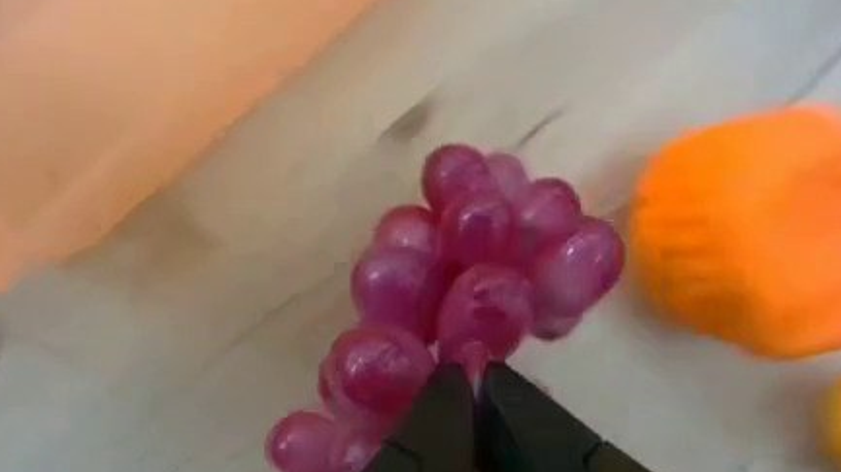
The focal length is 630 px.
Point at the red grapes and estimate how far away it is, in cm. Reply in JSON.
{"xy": [451, 300], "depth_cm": 11.7}
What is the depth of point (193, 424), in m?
0.19
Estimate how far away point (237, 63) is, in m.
0.19
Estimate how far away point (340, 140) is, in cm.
19.6
